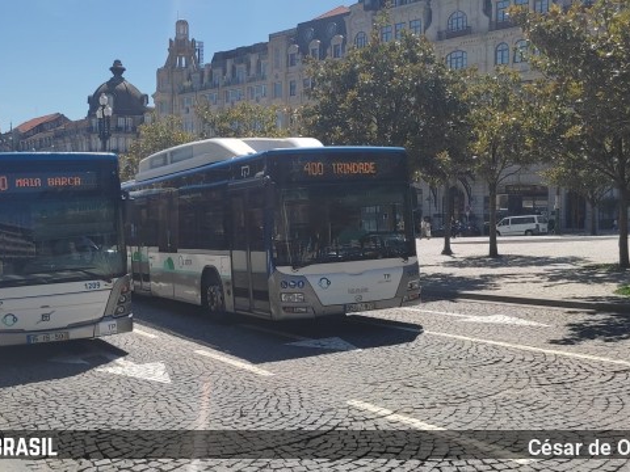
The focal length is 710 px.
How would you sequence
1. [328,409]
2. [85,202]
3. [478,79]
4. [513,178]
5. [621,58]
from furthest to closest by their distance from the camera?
[513,178] → [478,79] → [621,58] → [85,202] → [328,409]

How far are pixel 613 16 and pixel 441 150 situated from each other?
7.78m

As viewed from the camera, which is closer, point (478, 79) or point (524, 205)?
point (478, 79)

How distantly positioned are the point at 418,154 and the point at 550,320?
9.02 meters

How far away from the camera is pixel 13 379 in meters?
8.68

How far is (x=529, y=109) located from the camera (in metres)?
19.2

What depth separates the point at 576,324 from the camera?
1196 cm

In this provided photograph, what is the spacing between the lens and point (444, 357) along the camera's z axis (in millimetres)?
9287

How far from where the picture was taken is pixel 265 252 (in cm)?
1077

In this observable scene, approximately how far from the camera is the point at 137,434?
6.18m

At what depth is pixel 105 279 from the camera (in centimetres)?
985

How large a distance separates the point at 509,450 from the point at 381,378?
2710 mm

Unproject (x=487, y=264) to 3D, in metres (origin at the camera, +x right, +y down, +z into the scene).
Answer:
(6.13, 1.00, 25.57)

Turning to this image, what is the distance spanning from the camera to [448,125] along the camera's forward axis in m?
20.6

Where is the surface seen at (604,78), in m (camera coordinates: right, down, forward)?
(5.10, -2.79, 12.80)

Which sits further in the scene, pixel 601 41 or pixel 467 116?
pixel 467 116

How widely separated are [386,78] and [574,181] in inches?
799

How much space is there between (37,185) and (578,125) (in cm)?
1329

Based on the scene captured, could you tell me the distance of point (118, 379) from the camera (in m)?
8.50

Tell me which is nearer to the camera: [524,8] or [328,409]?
[328,409]

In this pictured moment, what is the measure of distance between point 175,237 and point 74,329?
15.8ft

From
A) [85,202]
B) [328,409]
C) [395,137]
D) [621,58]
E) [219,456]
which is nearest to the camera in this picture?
[219,456]

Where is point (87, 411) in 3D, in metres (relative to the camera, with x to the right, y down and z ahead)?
(-2.30, 1.77, 7.05)
